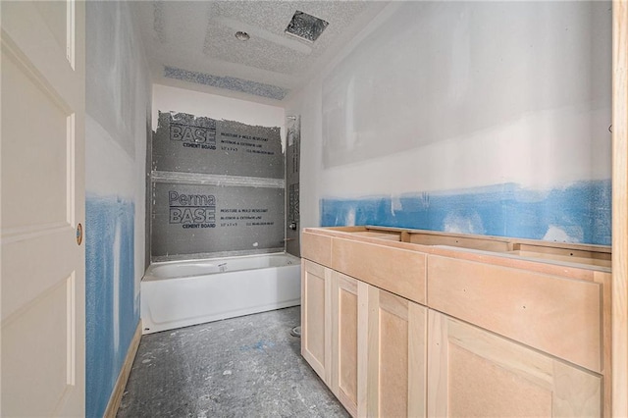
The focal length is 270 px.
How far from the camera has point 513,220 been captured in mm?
1193

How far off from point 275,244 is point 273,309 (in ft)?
3.42

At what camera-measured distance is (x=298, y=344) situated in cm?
215

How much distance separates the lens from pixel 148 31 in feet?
7.05

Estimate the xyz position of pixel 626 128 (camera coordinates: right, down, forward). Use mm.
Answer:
(588, -152, 501)

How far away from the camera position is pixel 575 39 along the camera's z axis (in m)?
1.01

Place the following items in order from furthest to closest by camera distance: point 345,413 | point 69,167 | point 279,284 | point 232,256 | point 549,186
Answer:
1. point 232,256
2. point 279,284
3. point 345,413
4. point 549,186
5. point 69,167

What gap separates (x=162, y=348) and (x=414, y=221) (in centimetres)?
214

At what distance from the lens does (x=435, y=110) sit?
61.1 inches

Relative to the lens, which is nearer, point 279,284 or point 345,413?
point 345,413

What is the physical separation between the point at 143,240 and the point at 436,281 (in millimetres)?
2691

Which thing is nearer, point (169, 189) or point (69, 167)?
point (69, 167)

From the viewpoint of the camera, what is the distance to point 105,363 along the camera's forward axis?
1.33m

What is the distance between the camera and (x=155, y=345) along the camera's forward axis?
2.15 meters

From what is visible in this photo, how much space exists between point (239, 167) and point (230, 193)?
14.9 inches

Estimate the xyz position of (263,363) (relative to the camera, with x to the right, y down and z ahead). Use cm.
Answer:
(-36, 109, 189)

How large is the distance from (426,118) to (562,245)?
37.2 inches

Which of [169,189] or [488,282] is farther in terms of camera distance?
[169,189]

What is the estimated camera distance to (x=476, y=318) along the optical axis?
823 mm

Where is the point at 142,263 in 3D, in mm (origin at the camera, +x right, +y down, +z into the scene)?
(-1647, 524, 2562)

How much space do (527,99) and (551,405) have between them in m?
1.12

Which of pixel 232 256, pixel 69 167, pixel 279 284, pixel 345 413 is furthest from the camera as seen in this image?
pixel 232 256

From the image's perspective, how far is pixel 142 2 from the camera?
1.84 meters
